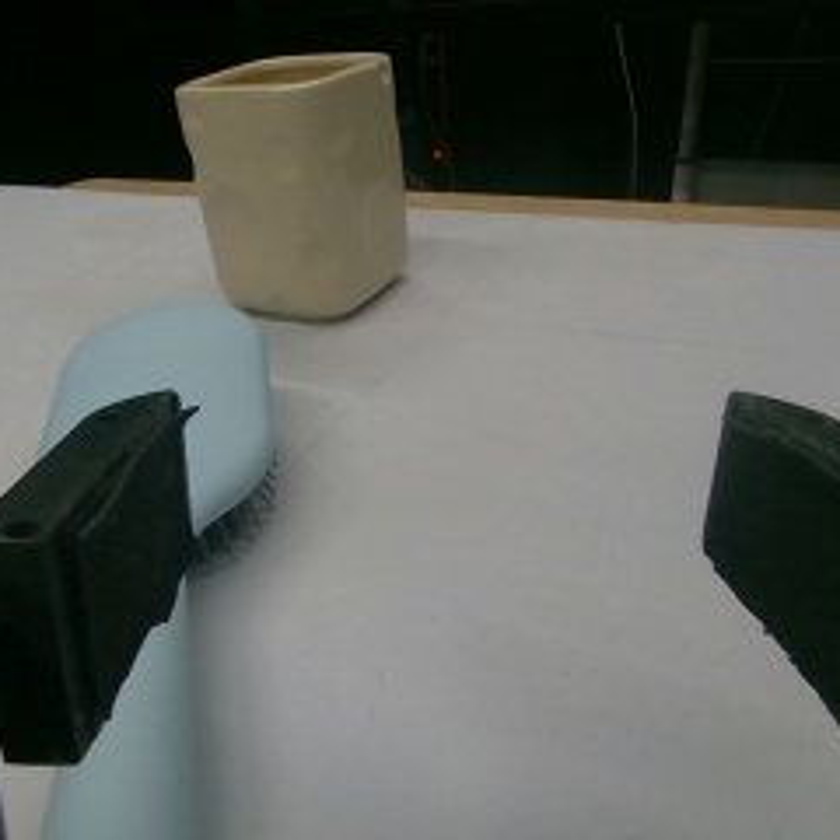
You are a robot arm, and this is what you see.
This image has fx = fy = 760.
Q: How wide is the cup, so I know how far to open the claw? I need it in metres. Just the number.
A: 0.093
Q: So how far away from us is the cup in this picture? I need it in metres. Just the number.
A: 0.308
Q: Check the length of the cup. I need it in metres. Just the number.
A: 0.130
